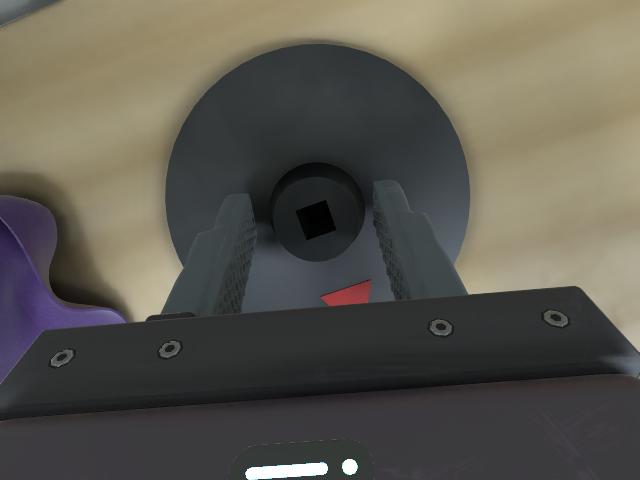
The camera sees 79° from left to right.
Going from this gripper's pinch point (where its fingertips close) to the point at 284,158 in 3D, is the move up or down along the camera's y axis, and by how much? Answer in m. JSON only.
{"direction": "up", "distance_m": 0.023}

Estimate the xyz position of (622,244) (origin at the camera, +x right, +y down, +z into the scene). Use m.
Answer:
(0.152, 0.002, 0.194)

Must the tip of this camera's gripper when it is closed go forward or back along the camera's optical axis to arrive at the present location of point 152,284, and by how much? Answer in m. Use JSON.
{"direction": "forward", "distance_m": 0.038}

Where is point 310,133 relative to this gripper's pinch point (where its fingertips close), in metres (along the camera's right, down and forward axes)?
(-0.001, -0.033, 0.006)

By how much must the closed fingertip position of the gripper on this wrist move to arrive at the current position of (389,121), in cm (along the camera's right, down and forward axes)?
(3.4, -3.9, 0.7)

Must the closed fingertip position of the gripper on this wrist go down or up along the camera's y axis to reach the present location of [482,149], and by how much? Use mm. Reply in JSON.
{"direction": "up", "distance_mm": 30}

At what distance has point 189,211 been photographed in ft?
0.595

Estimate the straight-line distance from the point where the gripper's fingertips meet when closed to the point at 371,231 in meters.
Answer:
0.032

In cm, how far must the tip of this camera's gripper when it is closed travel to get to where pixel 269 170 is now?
2.8

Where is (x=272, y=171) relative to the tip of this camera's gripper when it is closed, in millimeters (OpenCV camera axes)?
(-18, -17, 9)

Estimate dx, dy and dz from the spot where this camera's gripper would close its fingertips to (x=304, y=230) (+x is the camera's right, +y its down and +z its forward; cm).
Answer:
(-0.4, 1.0, -0.4)

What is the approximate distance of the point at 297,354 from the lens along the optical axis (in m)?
0.068

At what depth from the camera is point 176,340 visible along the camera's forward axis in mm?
74

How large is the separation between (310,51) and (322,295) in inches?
4.35

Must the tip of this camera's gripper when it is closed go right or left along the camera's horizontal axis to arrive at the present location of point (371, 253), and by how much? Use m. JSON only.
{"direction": "right", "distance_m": 0.027}

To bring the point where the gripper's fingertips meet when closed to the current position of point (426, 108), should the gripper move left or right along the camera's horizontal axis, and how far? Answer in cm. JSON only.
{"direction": "right", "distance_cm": 5.0}

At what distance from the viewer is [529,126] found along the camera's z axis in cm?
18.2

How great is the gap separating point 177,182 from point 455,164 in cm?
12.9

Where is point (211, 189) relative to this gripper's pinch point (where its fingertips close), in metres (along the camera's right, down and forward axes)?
(-0.047, -0.010, 0.014)

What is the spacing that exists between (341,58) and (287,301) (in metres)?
0.114
